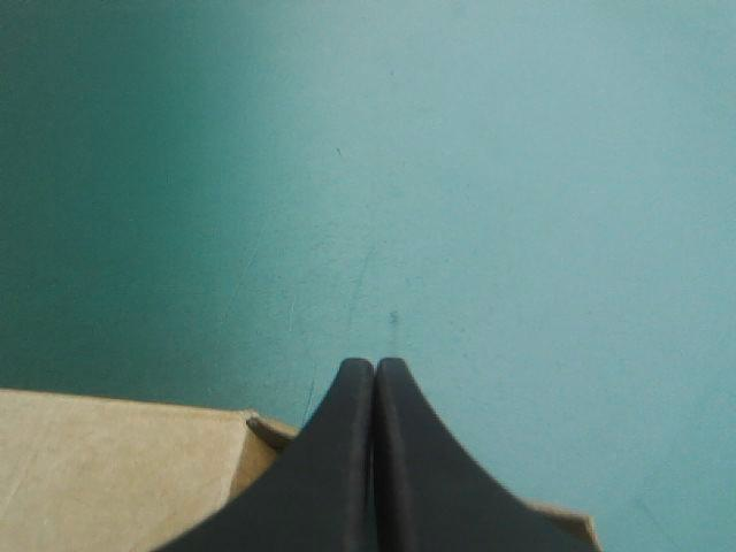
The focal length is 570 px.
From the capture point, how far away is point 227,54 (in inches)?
19.17

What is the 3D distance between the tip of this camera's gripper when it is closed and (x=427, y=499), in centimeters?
5.3

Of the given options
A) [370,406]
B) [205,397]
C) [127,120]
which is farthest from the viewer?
[127,120]

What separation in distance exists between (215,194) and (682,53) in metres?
0.391

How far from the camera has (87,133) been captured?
0.458 m

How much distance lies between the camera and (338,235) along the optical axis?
16.44 inches

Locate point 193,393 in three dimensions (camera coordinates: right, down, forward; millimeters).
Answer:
(-114, 95, 377)

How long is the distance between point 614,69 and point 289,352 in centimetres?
34.1

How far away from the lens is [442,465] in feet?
0.260

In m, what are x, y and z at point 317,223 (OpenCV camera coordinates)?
(-0.036, -0.019, 0.422)

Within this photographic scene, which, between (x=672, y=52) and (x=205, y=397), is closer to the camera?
(x=205, y=397)

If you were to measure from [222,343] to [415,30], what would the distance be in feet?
1.002

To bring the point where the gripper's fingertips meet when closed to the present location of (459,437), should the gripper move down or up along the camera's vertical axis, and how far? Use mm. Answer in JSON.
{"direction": "down", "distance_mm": 87}

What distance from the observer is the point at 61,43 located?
49.3 centimetres

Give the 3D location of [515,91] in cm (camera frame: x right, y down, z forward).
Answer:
(12.0, -12.7, 46.1)

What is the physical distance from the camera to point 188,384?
37.9cm

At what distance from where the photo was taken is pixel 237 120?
460mm

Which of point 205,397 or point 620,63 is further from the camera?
point 620,63

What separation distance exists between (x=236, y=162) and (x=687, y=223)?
336mm

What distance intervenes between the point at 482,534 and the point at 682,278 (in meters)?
0.389

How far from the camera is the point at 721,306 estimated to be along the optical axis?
0.385 m

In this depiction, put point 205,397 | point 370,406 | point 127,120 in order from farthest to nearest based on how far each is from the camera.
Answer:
point 127,120, point 205,397, point 370,406

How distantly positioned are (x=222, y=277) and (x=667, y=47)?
400 mm

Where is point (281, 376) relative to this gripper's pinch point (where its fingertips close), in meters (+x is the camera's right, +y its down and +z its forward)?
(-0.058, 0.053, 0.257)

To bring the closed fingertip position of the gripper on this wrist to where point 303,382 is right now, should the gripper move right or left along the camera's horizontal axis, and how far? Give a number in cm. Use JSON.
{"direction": "left", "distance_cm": 4.3}

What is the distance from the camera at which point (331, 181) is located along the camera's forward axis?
1.431 feet
